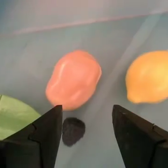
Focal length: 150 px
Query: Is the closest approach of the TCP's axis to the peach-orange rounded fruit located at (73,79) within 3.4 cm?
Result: yep
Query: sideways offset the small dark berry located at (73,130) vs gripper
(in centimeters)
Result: left: 1.1 cm
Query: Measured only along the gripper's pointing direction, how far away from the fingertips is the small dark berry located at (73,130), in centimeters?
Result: about 2.7 cm
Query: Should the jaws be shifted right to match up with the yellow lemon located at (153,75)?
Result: yep
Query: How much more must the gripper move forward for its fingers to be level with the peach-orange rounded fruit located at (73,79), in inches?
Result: about 0.7 in
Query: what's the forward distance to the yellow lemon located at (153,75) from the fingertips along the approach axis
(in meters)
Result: about 0.017 m
